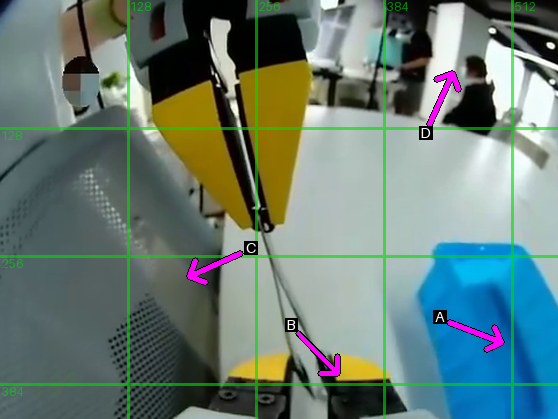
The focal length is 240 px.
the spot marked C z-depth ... 20 cm
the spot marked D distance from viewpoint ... 263 cm
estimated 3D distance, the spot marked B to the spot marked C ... 16 cm
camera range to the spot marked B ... 8 cm
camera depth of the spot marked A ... 12 cm
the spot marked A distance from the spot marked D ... 417 cm
